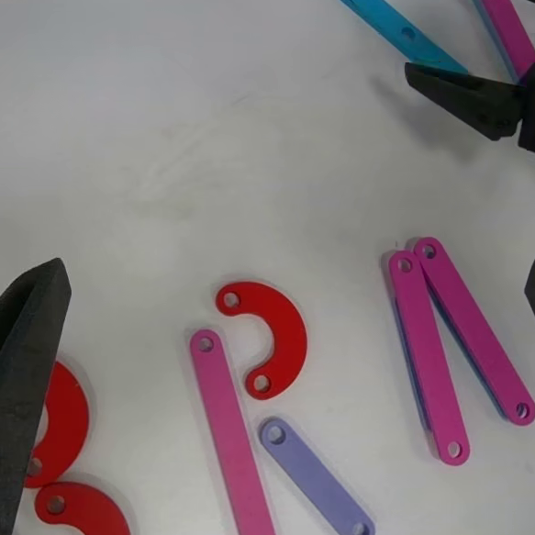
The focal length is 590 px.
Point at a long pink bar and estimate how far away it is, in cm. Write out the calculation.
Position in the image: (476, 335)
Opposite edges: (421, 238), (527, 424)
Size in the image = √((527 − 421)² + (424 − 238)²) = 214 px
Real size ≈ 13.0 cm
Depth = focal length × real size / size in the image = 590 × 13.0 / 214 = 35.8 cm
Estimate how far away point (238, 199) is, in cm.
35.8
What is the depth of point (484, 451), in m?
0.359
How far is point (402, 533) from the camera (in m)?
0.337
